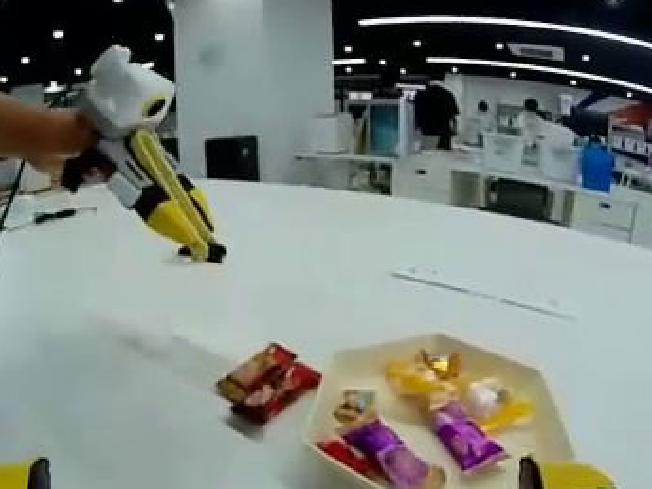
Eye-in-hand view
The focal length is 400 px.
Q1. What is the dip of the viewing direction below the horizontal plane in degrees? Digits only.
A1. 17

